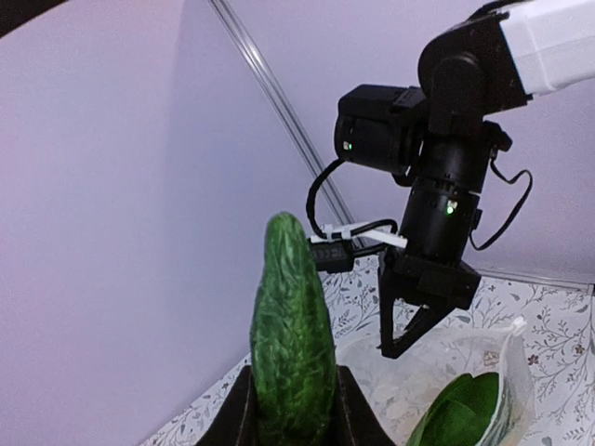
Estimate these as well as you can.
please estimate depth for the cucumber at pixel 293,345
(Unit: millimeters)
73 millimeters

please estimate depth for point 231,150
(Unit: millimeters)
714 millimeters

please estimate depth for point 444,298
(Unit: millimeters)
210 millimeters

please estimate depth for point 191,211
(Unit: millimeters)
668 millimeters

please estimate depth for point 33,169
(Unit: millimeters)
480 millimeters

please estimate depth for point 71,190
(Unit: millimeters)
527 millimeters

